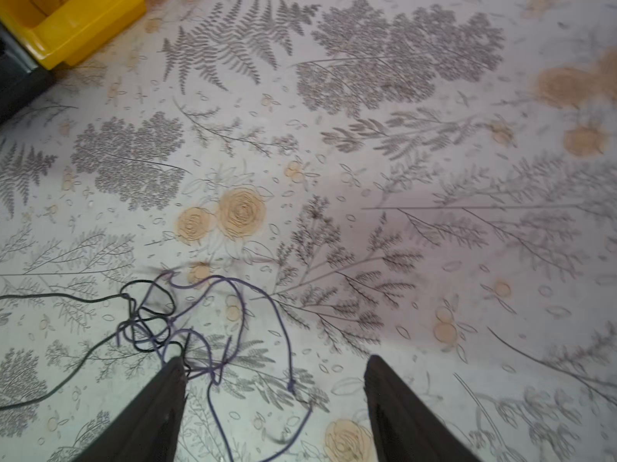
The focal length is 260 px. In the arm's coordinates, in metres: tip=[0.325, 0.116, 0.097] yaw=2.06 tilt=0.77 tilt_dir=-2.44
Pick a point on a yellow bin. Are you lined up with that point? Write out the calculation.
Yellow bin: pixel (77, 28)
Where the gripper would land, going straight down: (298, 340)
Gap right in the picture ≈ -0.192 m
Gap up in the picture ≈ 0.256 m
Picture right, in the arm's axes = (cos(yaw), sin(yaw)) = (cos(2.06), sin(2.06)) = (-0.470, 0.883)
Picture up, in the arm's axes = (-sin(yaw), cos(yaw)) = (-0.883, -0.470)
Move = gap right · picture right + gap up · picture up = -0.192 · (-0.470, 0.883) + 0.256 · (-0.883, -0.470) = (-0.136, -0.290) m
Goal = tip + move = (0.325, 0.116) + (-0.136, -0.290) = (0.189, -0.174) m
Length of the move = √((-0.136)² + (-0.290)²) = 0.320 m
Lined up (within 0.02 m)? 0.320 ≥ 0.02, so no
